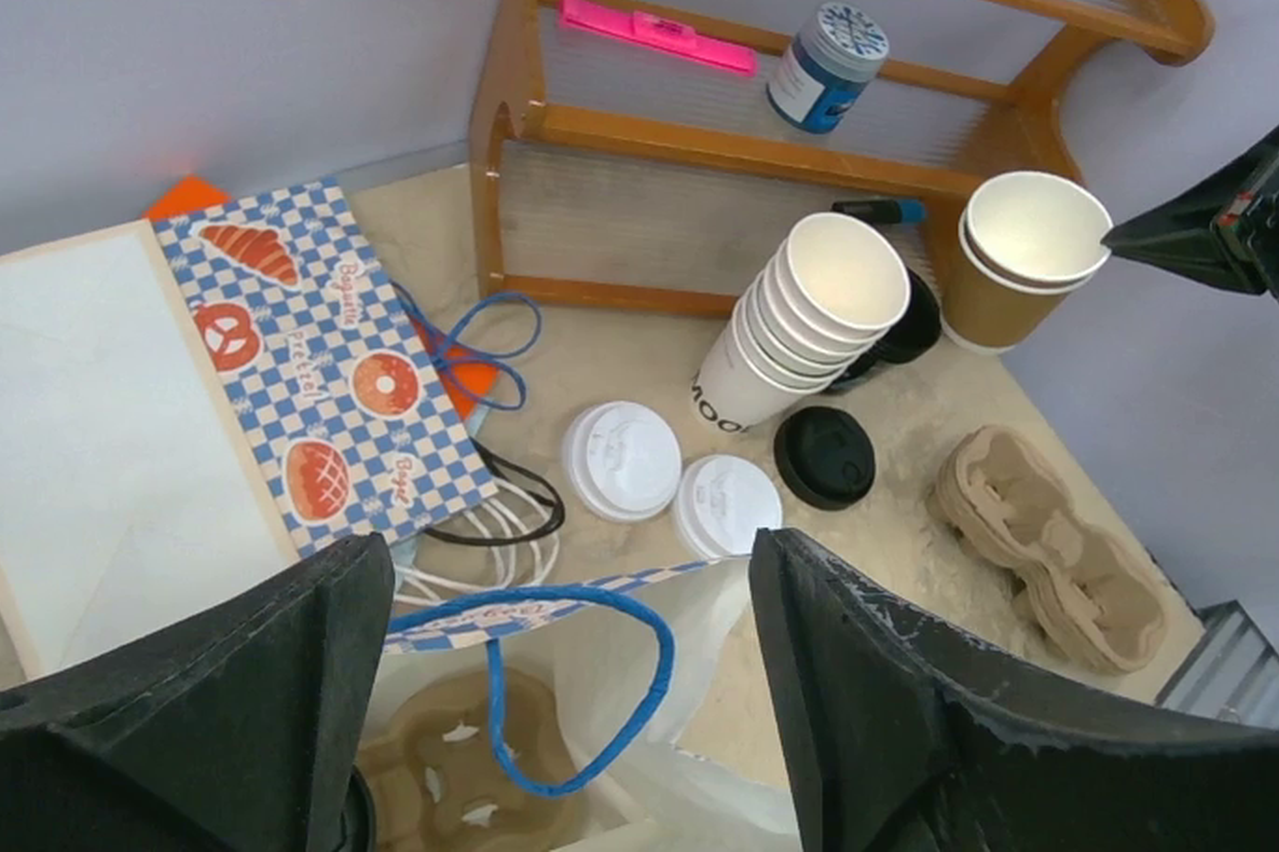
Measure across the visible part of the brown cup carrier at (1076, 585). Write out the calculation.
Physical span: about 21.8 cm
Endpoints: (953, 452), (1148, 663)
Span in the image = sqrt((1148 - 953)^2 + (663 - 452)^2) = 287 px
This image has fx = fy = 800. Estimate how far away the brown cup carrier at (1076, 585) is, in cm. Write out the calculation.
Depth = focal length * physical span / span in the image = 800 * 21.8 / 287 = 60.8 cm
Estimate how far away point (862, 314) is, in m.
0.503
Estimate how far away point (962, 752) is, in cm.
6.7
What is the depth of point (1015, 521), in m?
0.682
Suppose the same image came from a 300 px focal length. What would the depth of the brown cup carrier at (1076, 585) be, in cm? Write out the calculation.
Depth = focal length * physical span / span in the image = 300 * 21.8 / 287 = 22.8 cm
